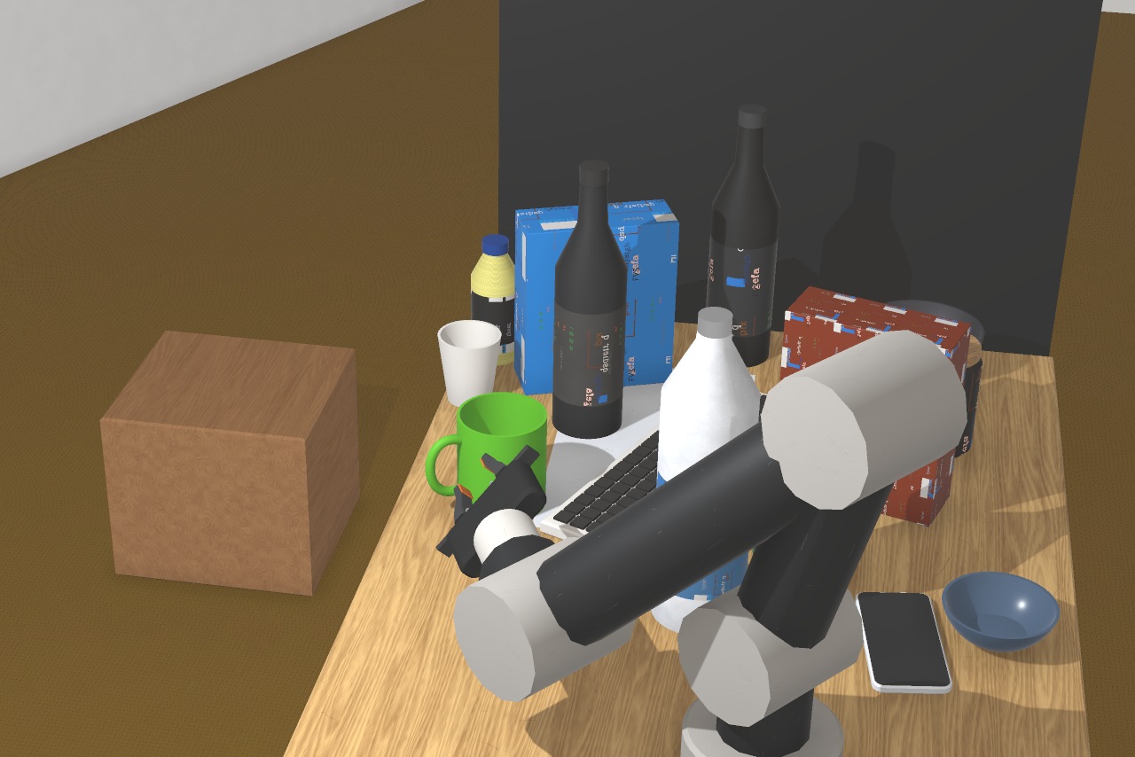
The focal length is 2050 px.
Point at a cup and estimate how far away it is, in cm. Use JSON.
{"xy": [468, 358], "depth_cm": 221.7}
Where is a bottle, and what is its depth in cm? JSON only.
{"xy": [746, 242], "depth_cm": 227.4}
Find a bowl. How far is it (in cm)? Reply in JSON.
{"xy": [999, 610], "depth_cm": 192.9}
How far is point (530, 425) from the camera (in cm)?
208.6
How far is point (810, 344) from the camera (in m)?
2.04
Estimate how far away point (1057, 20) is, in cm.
234.7
